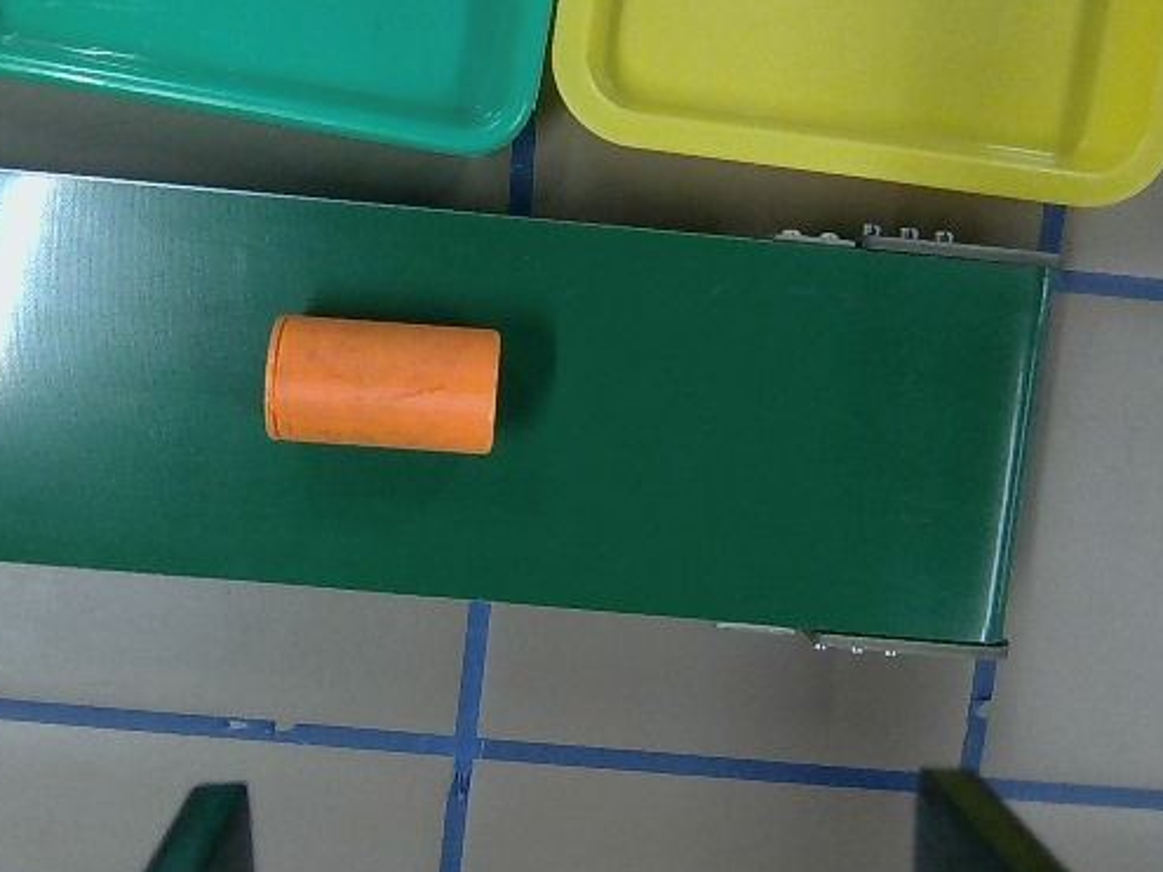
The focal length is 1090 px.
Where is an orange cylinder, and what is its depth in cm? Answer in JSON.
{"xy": [346, 381], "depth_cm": 38.7}
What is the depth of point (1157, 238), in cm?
48.7
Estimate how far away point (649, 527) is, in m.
0.428
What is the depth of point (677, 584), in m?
0.430
